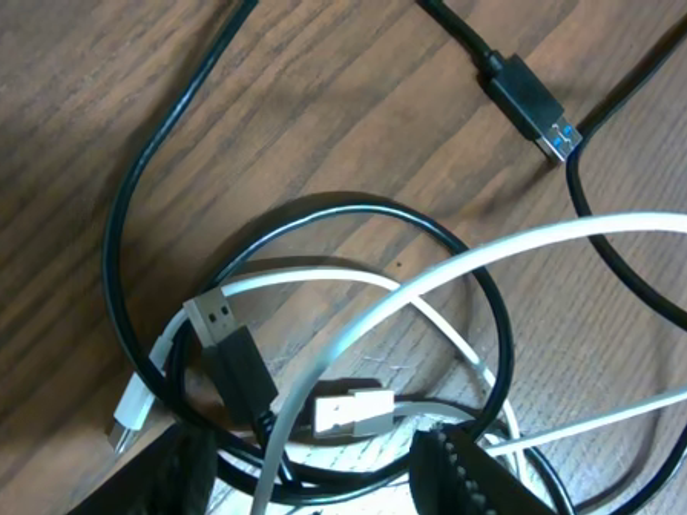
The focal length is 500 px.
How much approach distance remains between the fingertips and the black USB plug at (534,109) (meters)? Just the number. 0.109
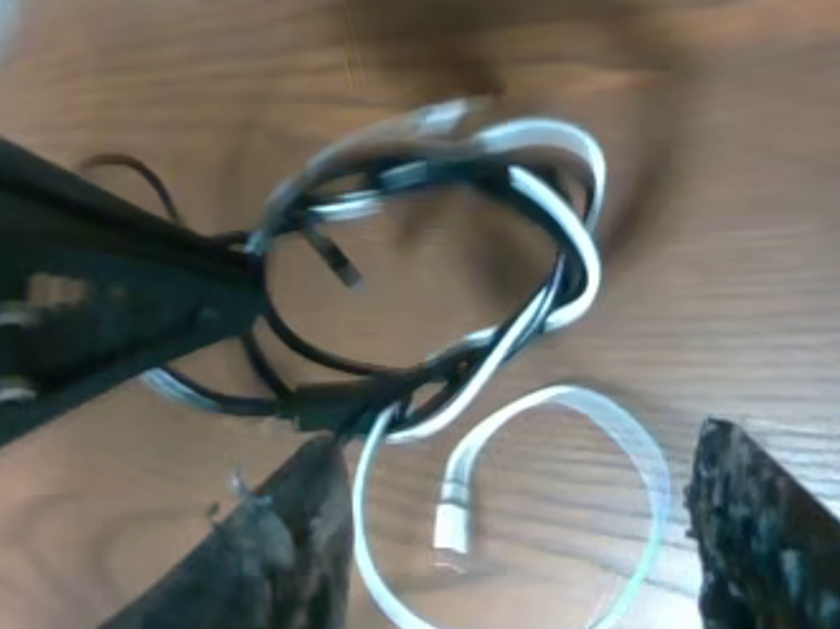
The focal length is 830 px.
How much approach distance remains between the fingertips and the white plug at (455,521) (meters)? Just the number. 0.179
